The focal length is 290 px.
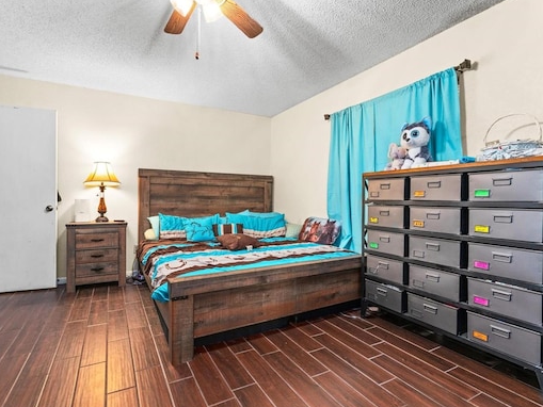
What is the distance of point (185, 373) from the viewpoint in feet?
5.71

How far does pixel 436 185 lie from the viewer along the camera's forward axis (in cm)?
215

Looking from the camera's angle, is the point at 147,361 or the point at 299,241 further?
the point at 299,241

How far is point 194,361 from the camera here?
1.88 meters

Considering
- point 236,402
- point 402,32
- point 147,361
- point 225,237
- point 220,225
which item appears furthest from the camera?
point 220,225

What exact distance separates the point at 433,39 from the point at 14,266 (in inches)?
187

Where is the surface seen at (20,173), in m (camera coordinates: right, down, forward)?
(-2.80, -0.34, 3.03)

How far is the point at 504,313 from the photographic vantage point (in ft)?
5.87

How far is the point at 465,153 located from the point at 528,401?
1685 millimetres

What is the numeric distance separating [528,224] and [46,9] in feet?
11.4

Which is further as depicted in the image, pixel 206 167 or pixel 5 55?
pixel 206 167

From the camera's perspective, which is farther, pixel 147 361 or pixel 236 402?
pixel 147 361

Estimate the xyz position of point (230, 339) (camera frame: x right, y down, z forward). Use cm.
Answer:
(-32, 105, 219)

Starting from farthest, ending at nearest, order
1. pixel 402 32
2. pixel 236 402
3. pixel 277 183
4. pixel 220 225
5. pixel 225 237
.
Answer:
1. pixel 277 183
2. pixel 220 225
3. pixel 225 237
4. pixel 402 32
5. pixel 236 402

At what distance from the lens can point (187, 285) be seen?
1.90 meters

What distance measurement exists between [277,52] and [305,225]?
208cm

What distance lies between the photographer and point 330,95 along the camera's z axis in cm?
371

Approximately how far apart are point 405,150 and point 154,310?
8.89ft

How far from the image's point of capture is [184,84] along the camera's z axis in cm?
346

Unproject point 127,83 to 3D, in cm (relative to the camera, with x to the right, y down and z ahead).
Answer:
(-177, -146, 340)

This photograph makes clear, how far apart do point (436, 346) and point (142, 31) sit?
133 inches

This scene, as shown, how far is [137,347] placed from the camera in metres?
2.00

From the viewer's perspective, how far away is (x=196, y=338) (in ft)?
6.74
